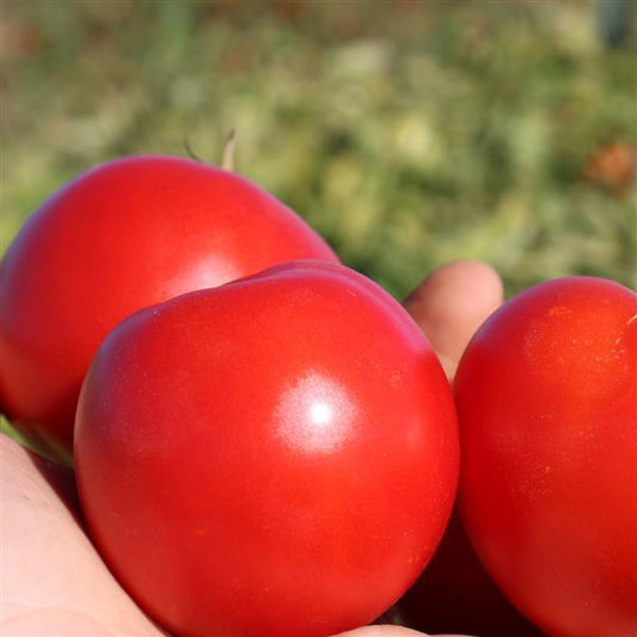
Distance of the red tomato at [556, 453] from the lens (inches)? Depth: 11.0 in.
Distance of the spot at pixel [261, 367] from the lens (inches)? Depth: 10.8 in.
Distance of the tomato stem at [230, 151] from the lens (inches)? Depth: 13.7 in.
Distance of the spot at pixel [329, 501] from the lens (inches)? Depth: 10.7 in.
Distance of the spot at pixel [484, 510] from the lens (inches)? Depth: 11.4 in.
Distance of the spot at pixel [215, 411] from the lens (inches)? Depth: 10.7 in.
